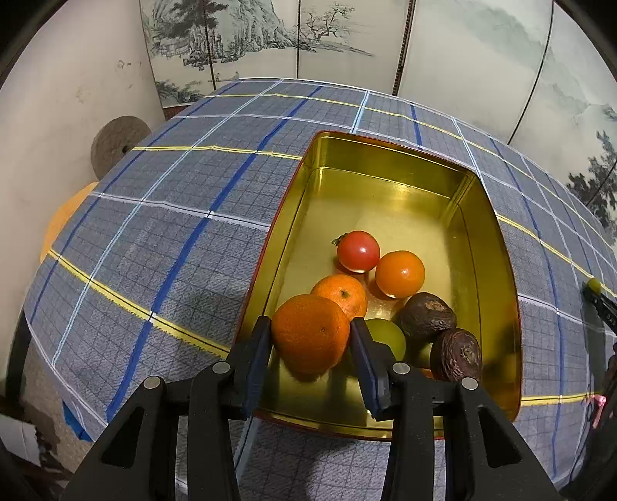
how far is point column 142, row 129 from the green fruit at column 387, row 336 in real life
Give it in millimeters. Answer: 1679 millimeters.
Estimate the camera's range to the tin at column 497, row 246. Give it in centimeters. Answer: 15.3 centimeters.
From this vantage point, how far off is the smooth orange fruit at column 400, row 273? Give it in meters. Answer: 0.150 meters.
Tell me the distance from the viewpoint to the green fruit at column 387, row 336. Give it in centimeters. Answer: 12.5 centimeters.
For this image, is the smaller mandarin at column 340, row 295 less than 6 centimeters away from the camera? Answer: No.
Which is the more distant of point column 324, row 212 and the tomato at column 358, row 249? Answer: Point column 324, row 212.
